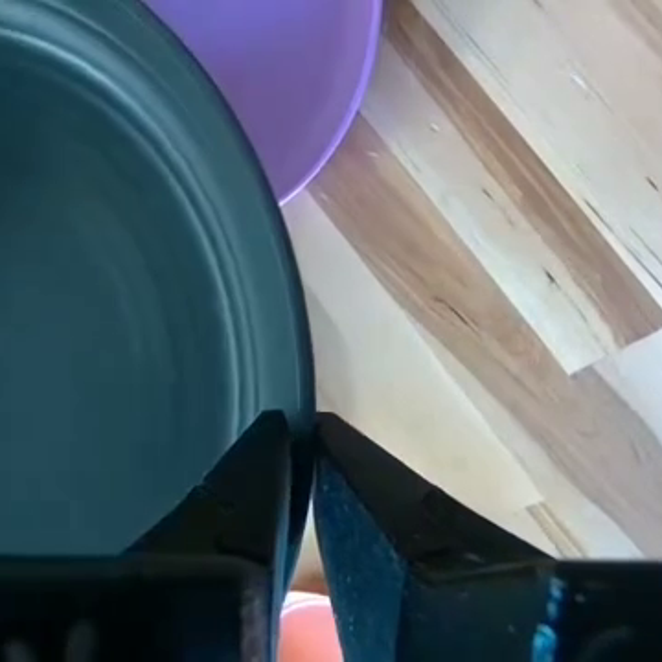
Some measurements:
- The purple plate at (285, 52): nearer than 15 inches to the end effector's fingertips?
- Yes
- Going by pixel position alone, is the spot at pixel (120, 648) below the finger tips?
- Yes
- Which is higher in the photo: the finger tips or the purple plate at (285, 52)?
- The purple plate at (285, 52)
